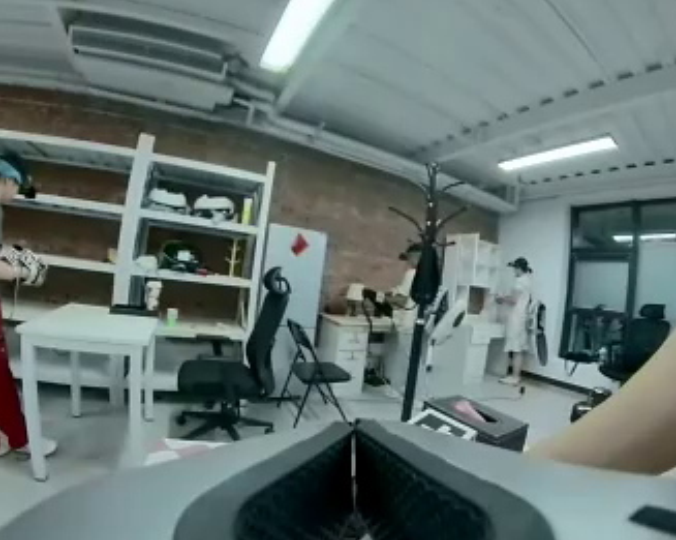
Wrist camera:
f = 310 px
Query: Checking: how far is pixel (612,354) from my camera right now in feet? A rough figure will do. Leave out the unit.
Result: 10
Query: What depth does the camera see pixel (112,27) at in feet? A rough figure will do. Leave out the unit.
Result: 6
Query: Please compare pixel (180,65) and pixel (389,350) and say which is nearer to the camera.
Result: pixel (180,65)
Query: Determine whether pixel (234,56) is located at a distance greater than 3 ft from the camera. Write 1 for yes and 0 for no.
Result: 1
